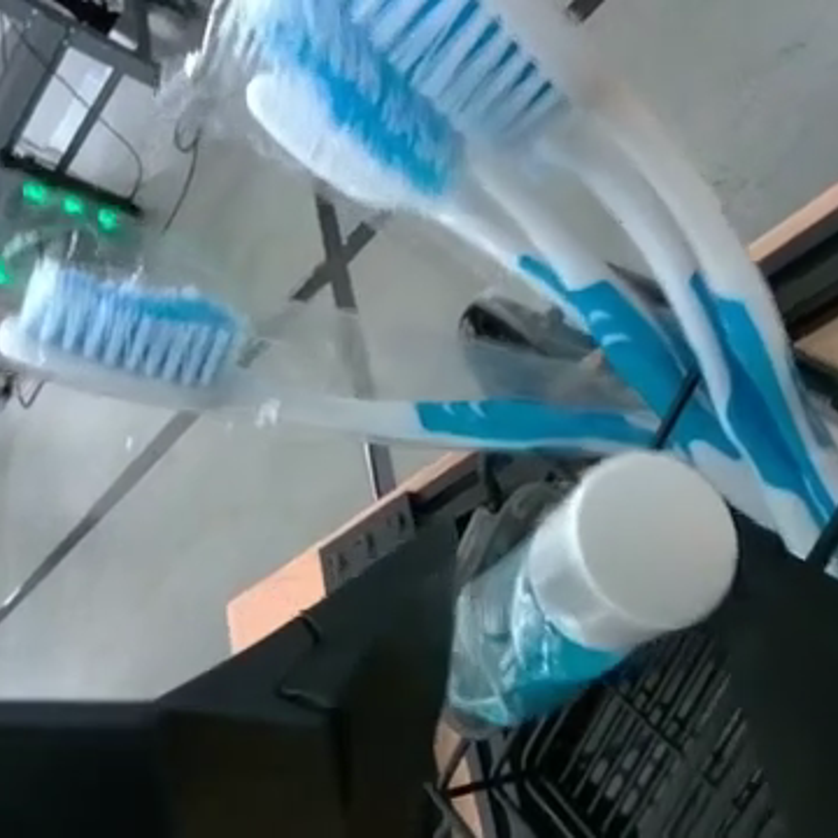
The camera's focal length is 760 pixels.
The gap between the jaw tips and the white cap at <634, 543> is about 3 centimetres.
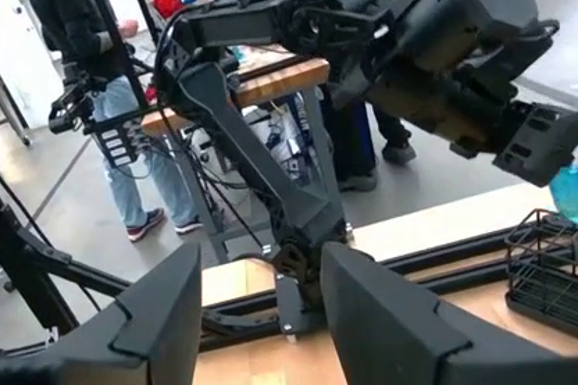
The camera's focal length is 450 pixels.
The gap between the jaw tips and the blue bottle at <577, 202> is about 40 centimetres.
